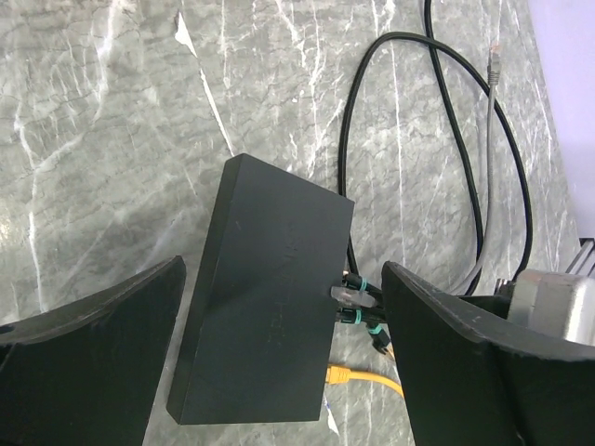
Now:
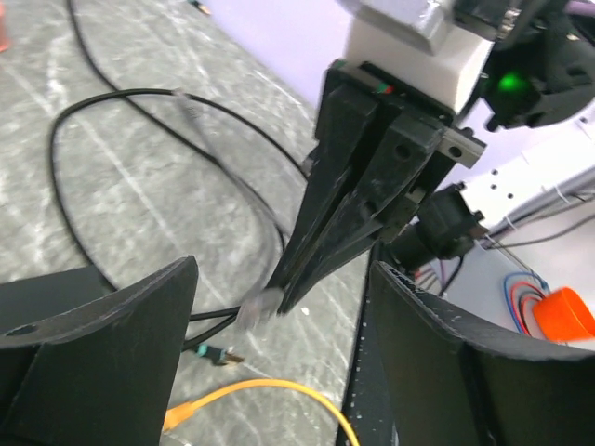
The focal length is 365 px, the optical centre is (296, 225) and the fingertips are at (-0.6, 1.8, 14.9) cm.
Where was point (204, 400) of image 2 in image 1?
[355, 374]
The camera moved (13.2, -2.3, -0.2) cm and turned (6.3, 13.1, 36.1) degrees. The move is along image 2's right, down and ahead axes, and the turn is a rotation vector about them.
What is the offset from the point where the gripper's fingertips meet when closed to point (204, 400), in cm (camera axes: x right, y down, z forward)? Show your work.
In image 1: (355, 374)
Lens distortion: small
Without the rotation = (355, 374) rotated by (-6.3, -13.1, -36.1) degrees = (366, 374)
Shift in x = 366 - 204 = 162 px
Pixels from centre = 366 - 296 = 70 px
Depth = (focal length × move right - pixels from centre × move ahead) / shift = (365 × 13.2 - 70 × (-0.2)) / 162 = (4818 - (-14)) / 162 = 4832 / 162 = 29.8 cm
Right of the camera = (x - centre x) × depth / focal length = (204 - 296) × 29.8 / 365 = -7.5 cm
Down from the camera = (y - centre y) × depth / focal length = (400 - 225) × 29.8 / 365 = 14.3 cm
Offset = (right, down, depth) - fingertips = (-7.5, 14.3, 29.8) - (-0.6, 1.8, 14.9) = (-6.9, 12.5, 14.9) cm
Between the fingers? no
